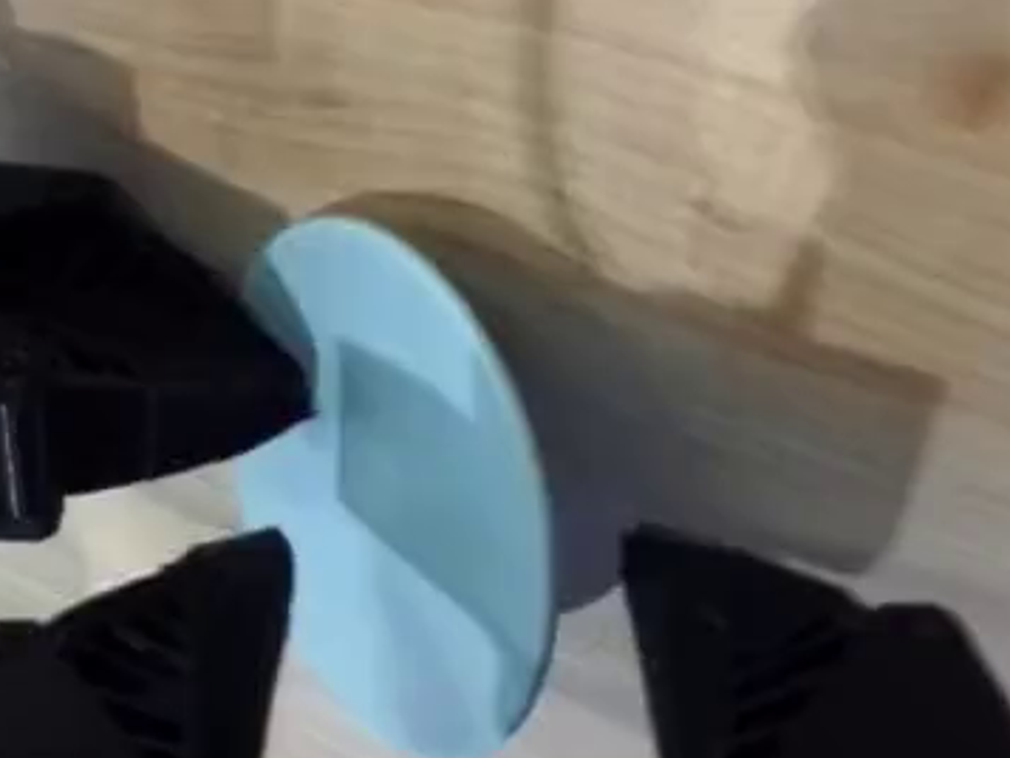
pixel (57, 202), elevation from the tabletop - 18 mm
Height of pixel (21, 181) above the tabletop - 17 mm
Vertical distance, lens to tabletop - 168 mm
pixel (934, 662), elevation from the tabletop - 79 mm
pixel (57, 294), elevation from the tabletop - 38 mm
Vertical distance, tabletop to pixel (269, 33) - 0 mm
